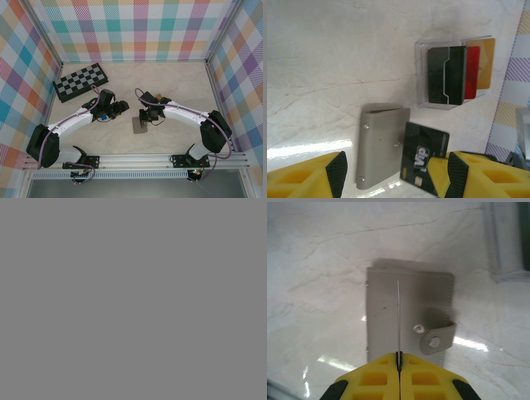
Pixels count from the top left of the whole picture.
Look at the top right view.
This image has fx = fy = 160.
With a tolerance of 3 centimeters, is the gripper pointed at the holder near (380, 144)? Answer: no
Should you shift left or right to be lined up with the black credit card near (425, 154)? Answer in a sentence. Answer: Relative to the gripper, the black credit card near (425, 154) is on the right.
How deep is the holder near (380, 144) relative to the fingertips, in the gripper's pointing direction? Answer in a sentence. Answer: The approach depth from the fingertips to the holder near (380, 144) is about 9.6 centimeters.
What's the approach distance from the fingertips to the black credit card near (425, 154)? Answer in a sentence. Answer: The approach depth from the fingertips to the black credit card near (425, 154) is about 7.8 centimeters.
